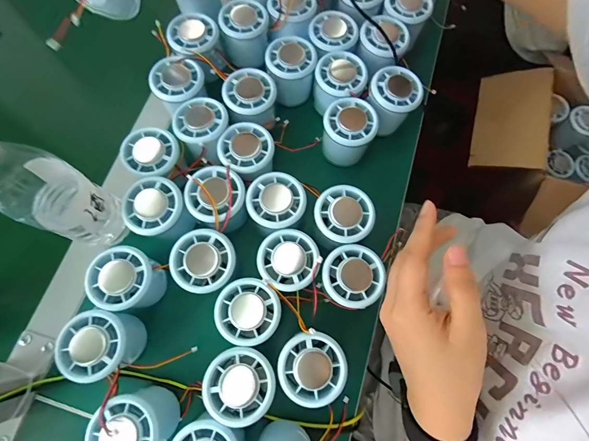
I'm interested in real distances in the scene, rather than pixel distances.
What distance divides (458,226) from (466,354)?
1.076 ft

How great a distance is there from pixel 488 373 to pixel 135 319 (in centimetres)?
33.8

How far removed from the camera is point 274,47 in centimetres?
36.0

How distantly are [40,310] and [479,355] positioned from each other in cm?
39.5

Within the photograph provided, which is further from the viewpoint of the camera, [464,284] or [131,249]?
[131,249]

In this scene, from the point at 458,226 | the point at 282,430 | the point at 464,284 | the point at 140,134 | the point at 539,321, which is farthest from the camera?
the point at 458,226

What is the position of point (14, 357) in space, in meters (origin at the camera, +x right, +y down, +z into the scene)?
(-0.273, 0.134, 0.312)

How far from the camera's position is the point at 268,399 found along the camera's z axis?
0.840 feet

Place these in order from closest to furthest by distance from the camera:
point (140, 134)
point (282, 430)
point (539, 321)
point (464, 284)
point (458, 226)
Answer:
point (464, 284)
point (539, 321)
point (282, 430)
point (140, 134)
point (458, 226)

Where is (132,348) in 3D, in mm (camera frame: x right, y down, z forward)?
(-154, 122, 304)

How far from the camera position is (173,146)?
12.86 inches

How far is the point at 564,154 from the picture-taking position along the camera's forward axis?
1.908ft

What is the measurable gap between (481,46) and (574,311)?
474mm

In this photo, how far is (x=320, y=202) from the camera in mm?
308

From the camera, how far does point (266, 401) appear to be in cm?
25.6

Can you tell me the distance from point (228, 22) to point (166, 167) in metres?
0.194

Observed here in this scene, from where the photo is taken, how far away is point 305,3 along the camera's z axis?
0.379m

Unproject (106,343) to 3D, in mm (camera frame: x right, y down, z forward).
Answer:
(-158, 103, 268)

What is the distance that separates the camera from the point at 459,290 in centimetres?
21.8

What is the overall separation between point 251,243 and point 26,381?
0.241 metres

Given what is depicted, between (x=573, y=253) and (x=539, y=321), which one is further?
(x=539, y=321)

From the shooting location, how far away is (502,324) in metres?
0.294

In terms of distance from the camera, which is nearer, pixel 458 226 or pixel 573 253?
pixel 573 253
